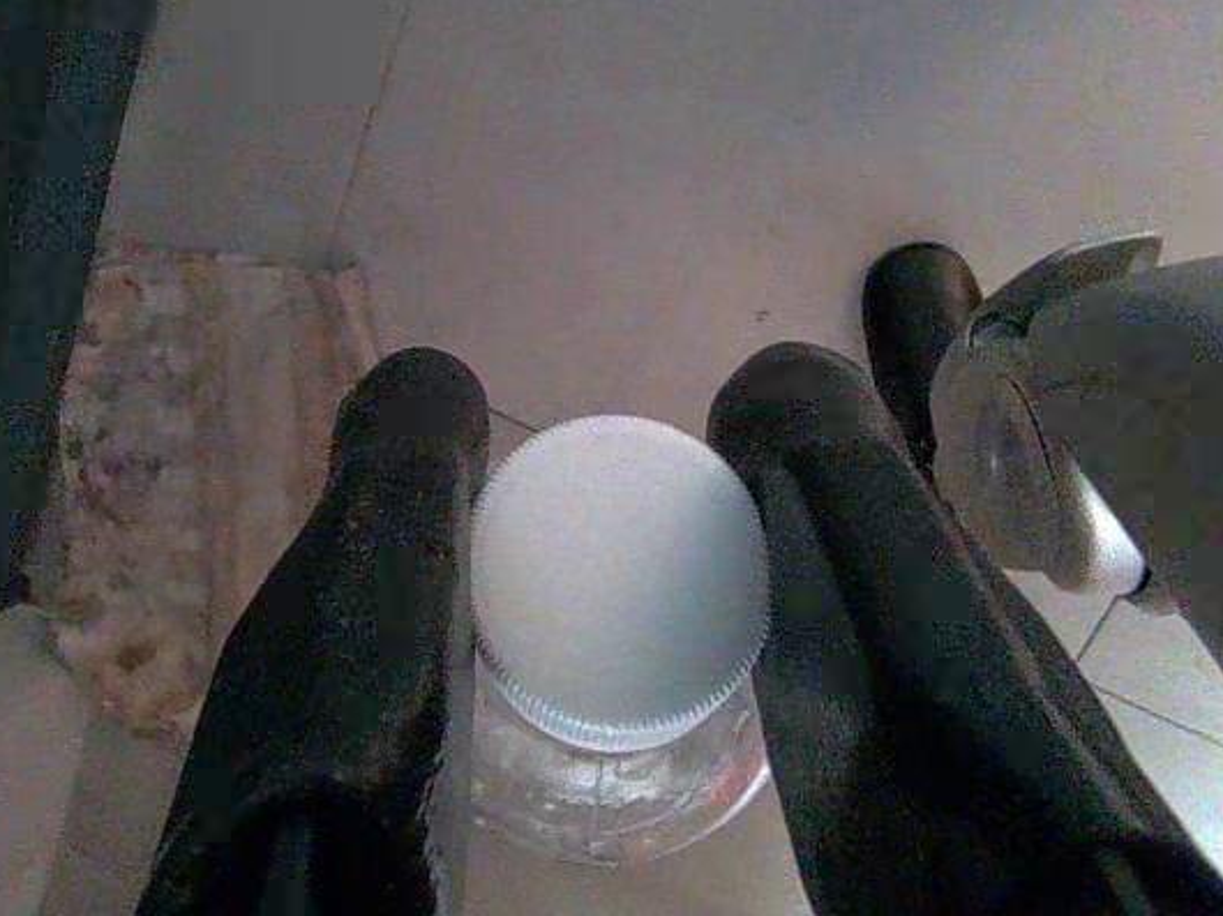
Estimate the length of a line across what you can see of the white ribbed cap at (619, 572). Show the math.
Real size ≈ 2.7 cm
Edge pixels: (619, 418), (619, 751)
Size in the image = 751 − 418 = 333 px
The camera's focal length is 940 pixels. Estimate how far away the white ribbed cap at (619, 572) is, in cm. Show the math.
Distance = focal length × real size ÷ size in the image = 940 × 2.7 ÷ 333 = 7.6 cm
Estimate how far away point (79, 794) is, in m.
0.677
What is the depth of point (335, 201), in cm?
63.5
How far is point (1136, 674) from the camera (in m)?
0.593
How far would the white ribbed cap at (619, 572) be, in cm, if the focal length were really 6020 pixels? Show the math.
Distance = focal length × real size ÷ size in the image = 6020 × 2.7 ÷ 333 = 48.8 cm
